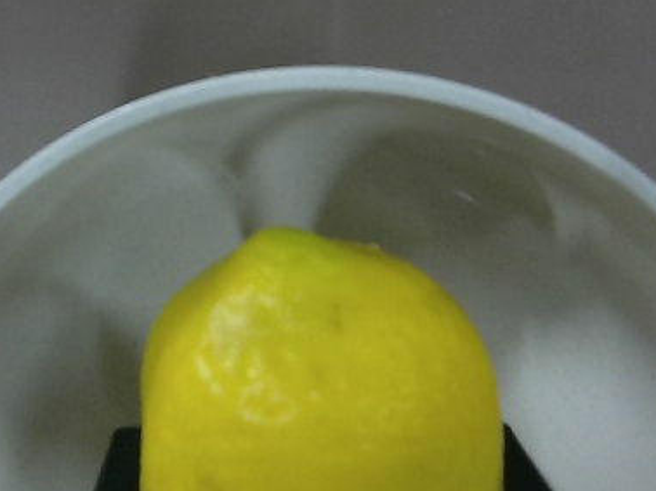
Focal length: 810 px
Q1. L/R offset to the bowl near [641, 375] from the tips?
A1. right: 0.074 metres

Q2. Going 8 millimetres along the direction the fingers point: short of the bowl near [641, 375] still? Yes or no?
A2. yes

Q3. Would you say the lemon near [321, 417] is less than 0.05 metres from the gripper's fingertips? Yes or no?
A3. yes

